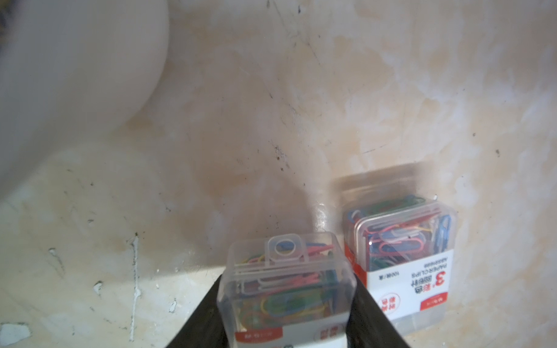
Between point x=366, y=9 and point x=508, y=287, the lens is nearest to point x=366, y=9.
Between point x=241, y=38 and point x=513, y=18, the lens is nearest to point x=241, y=38.
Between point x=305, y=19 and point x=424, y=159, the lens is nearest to point x=305, y=19.
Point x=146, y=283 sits 103 millimetres from the camera.
